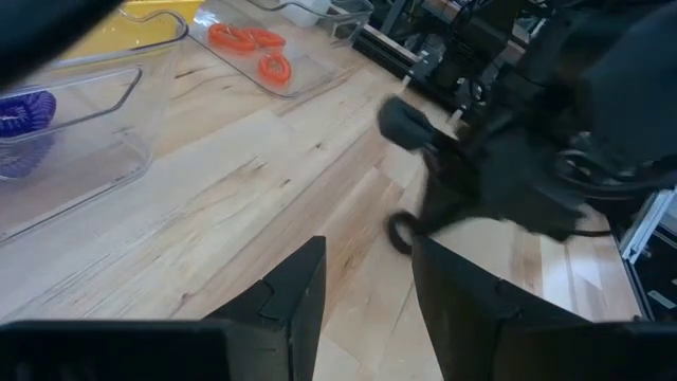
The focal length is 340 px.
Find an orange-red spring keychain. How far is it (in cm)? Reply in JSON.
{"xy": [273, 64], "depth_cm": 44.6}
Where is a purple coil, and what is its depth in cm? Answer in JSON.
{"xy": [26, 110], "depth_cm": 22.1}
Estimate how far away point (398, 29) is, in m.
2.139
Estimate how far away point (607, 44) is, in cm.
16.5
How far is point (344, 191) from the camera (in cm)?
33.9
